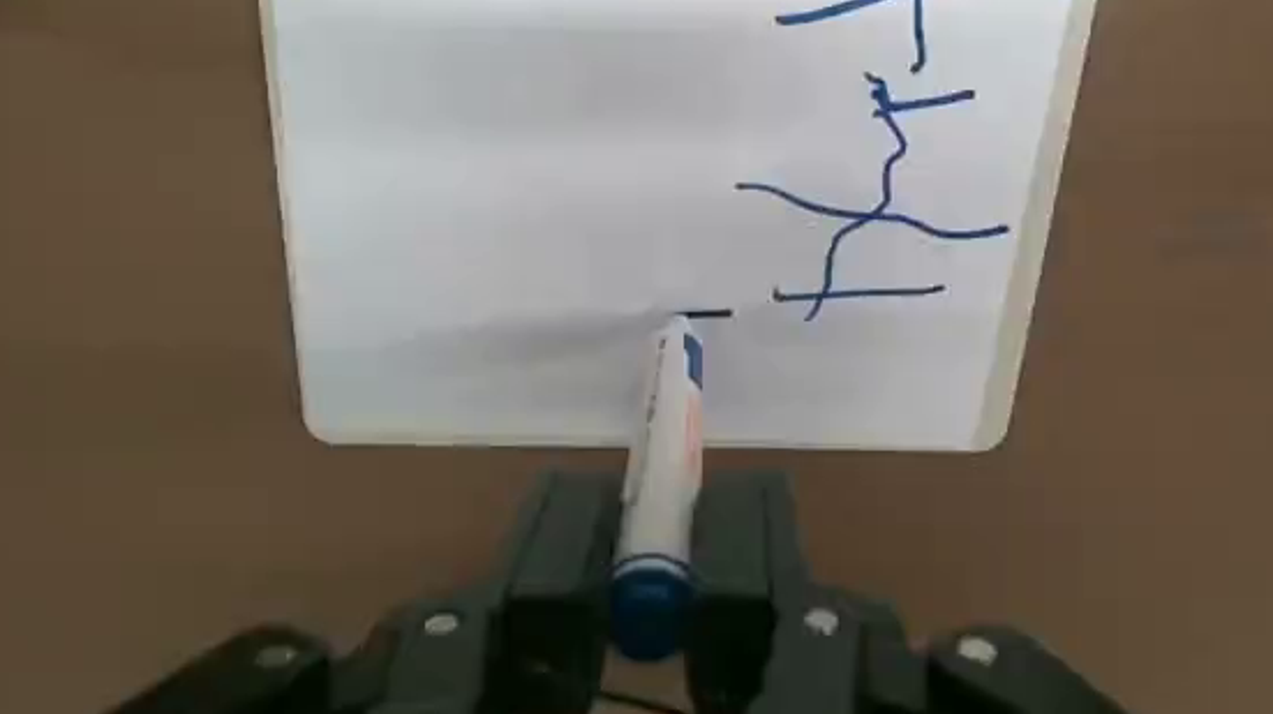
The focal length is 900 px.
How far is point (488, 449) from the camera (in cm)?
28.2
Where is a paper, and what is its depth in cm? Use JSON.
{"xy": [553, 70], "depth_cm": 23.9}
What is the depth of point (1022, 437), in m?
0.295
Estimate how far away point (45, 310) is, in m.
0.255
